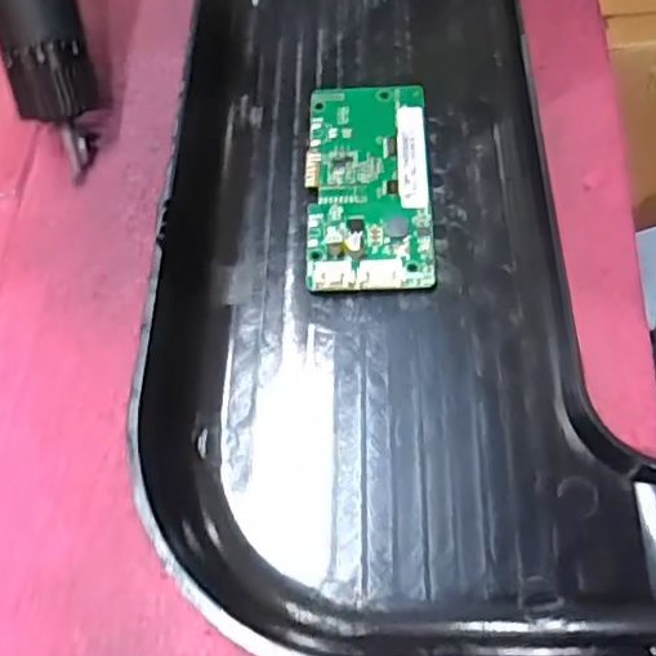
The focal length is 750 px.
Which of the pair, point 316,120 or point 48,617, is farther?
point 316,120

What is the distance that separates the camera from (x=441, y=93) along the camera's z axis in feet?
1.023

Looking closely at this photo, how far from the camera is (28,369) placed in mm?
289

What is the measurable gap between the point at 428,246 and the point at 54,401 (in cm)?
14.6

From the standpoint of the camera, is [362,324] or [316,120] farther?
[316,120]

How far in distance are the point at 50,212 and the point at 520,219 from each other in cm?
19.2

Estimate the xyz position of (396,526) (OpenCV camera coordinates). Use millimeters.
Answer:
(22, 59, 251)

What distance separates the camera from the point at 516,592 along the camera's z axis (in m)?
0.240

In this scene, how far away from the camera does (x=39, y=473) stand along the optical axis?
27.4cm

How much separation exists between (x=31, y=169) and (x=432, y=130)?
6.72 inches

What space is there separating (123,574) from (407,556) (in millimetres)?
89

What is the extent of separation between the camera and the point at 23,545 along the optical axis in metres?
0.265

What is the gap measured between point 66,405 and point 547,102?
227 mm

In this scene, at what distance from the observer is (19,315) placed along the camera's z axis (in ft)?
0.971

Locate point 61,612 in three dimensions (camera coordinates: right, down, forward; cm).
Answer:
(-8.1, 8.4, 25.6)

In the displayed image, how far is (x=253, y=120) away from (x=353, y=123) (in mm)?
46

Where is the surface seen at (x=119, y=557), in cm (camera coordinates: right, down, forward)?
(-6.5, 6.9, 26.0)

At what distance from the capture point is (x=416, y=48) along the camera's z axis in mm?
323

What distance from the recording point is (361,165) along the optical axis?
297mm

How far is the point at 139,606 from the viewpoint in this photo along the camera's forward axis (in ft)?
0.833
